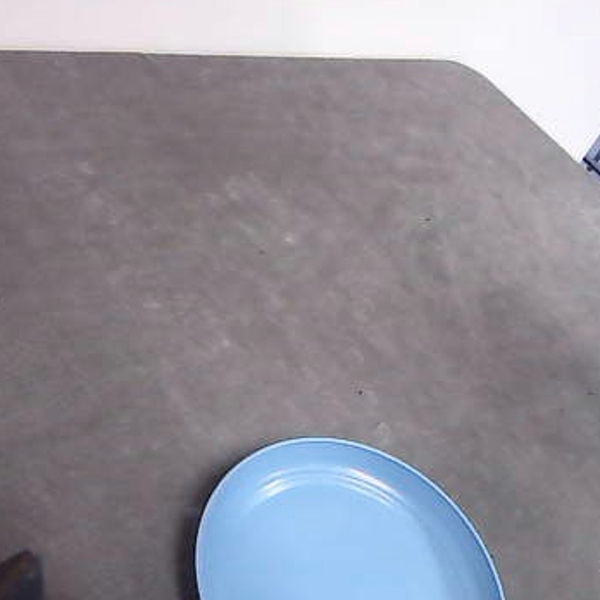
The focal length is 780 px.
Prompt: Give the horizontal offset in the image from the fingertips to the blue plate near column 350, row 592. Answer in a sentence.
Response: Taken left-right from the claw, the blue plate near column 350, row 592 is located 0.8 cm right.

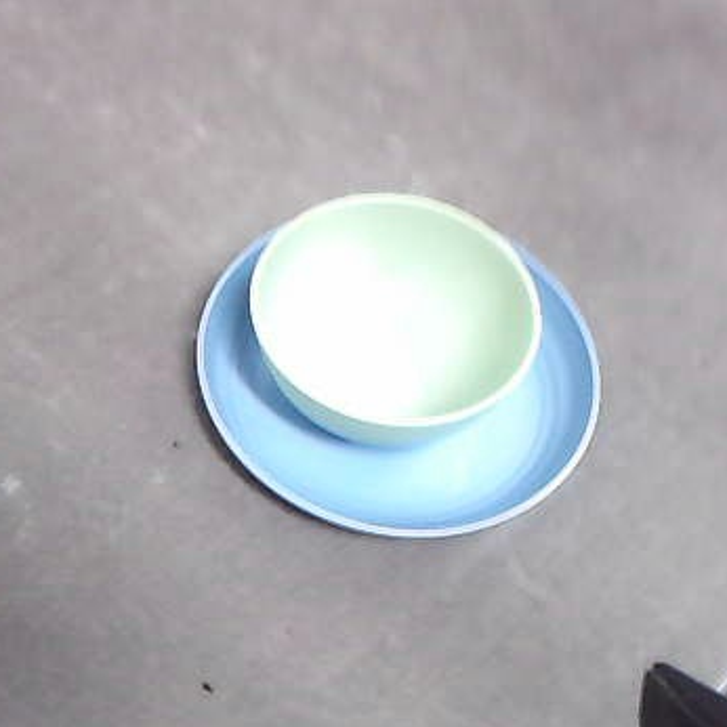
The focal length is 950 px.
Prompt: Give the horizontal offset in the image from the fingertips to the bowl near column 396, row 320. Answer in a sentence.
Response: Taken left-right from the claw, the bowl near column 396, row 320 is located 5.4 cm right.

